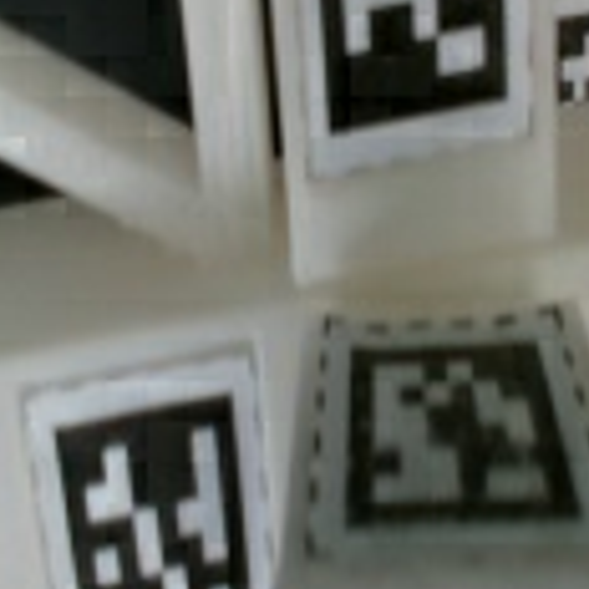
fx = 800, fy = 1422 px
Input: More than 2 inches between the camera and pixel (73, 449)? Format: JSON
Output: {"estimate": true}
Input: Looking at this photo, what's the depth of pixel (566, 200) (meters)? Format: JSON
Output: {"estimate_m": 0.097}
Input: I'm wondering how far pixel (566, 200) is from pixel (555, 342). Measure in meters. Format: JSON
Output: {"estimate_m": 0.023}
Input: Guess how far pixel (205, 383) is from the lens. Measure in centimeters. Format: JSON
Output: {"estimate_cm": 9.5}
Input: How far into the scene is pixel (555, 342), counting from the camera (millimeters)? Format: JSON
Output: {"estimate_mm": 77}
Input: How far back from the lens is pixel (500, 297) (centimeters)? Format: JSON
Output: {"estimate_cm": 9.2}
